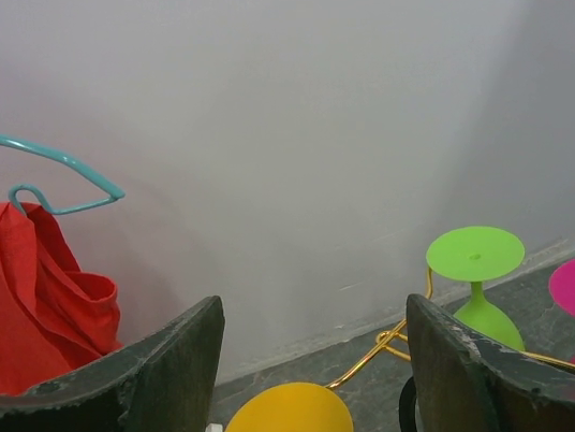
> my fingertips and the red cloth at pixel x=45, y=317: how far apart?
Roughly 0.295 meters.
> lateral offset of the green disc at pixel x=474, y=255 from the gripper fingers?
It comes to 0.129 meters right.
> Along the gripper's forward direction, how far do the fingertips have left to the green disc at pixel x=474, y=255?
Estimated 0.131 meters.
